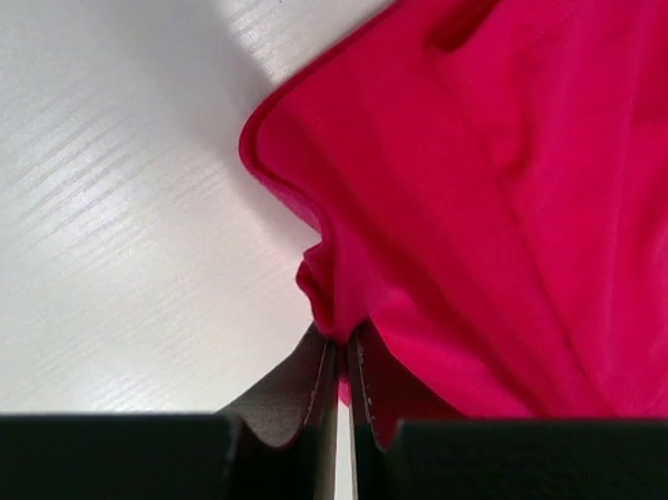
camera proximity the spot at pixel <638, 85> vs the spot at pixel <577, 330>: the spot at pixel <638, 85>
Distance (the spot at pixel <257, 219>, the spot at pixel <371, 236>): 0.049 m
farther object (the spot at pixel <371, 236> | the spot at pixel <315, 418>): the spot at pixel <371, 236>
shallower of the spot at pixel <22, 158> and the spot at pixel <228, 311>: the spot at pixel <22, 158>
